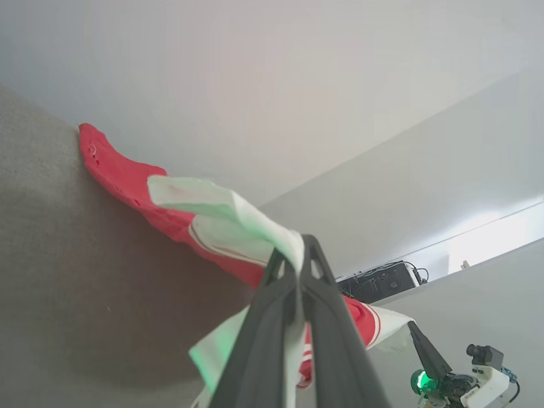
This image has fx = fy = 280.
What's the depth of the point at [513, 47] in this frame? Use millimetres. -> Looks like 522 mm.
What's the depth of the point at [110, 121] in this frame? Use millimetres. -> Looks like 541 mm.
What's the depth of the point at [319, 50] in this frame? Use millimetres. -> Looks like 510 mm.
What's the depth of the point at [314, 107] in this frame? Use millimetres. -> Looks like 598 mm.
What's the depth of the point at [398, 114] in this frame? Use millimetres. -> Looks like 631 mm.
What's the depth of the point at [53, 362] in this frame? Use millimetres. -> Looks like 206 mm.
